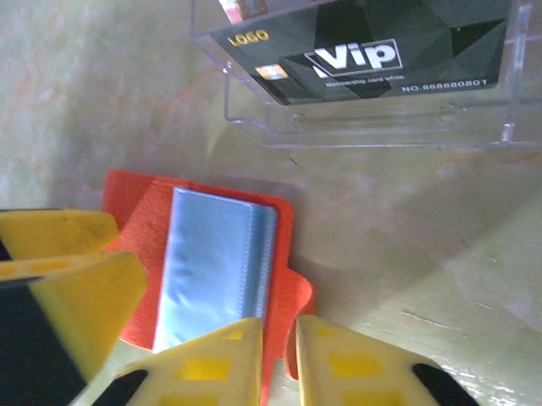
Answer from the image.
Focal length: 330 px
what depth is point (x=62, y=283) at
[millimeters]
90 mm.
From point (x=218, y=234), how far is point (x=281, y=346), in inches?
2.3 in.
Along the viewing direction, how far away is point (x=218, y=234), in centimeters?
15.9 cm.
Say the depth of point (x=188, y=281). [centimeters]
16.9 cm.
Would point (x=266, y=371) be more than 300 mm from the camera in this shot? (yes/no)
No.
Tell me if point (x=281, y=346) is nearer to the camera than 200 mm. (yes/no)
Yes.
